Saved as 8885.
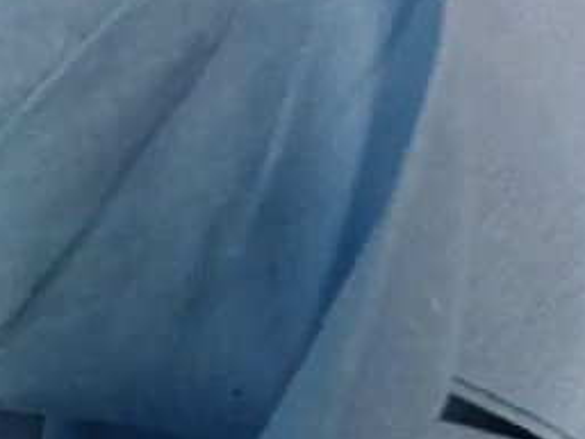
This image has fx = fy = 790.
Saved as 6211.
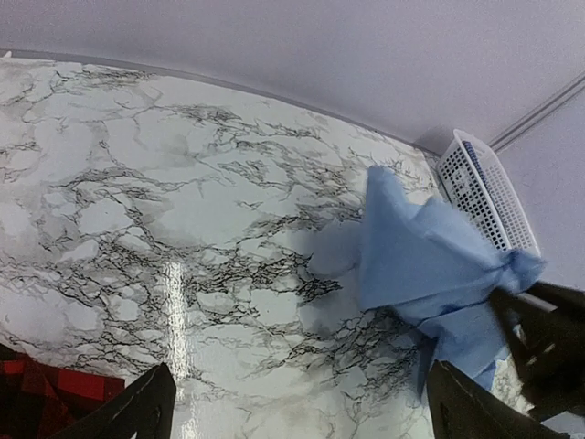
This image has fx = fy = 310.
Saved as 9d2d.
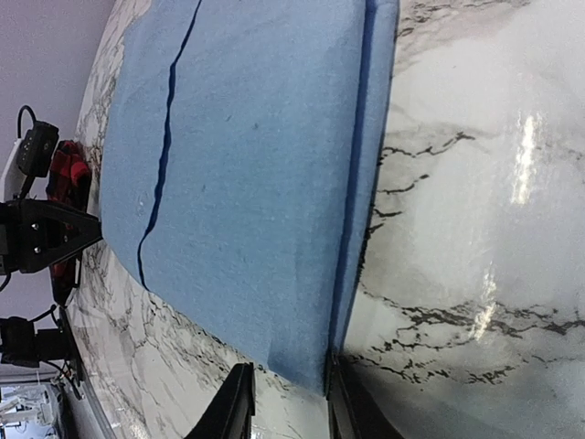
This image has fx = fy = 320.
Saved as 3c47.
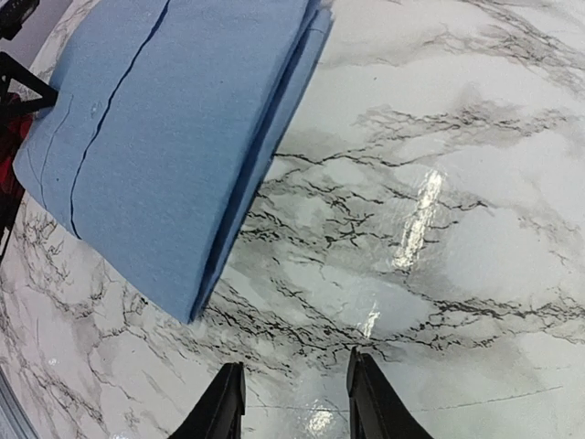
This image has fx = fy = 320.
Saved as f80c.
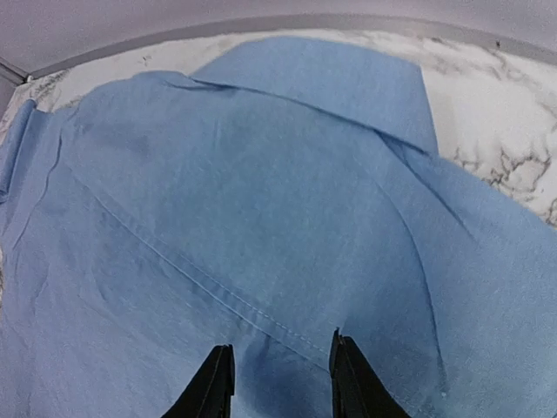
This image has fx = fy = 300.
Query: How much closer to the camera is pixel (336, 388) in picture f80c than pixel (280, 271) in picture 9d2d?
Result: 28 mm
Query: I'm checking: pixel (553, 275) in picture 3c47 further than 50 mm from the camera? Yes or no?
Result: Yes
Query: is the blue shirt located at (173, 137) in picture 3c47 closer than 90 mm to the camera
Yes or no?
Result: No
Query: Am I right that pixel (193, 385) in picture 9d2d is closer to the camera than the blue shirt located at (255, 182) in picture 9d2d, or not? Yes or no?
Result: No
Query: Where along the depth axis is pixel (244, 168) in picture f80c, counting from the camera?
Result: 139 mm
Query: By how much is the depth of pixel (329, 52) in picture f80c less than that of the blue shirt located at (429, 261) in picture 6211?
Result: 105 mm
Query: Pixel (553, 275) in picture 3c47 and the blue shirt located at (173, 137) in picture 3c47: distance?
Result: 220 mm
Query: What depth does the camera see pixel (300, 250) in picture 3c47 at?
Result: 156 mm
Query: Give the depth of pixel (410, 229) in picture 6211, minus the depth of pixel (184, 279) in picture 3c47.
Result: 85 mm
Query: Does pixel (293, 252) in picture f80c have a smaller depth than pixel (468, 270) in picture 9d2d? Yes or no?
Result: No
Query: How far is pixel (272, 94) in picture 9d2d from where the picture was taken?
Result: 121 mm
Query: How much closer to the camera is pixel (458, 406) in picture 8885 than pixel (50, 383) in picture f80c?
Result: 23 mm
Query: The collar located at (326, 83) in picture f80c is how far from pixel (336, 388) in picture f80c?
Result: 128 mm
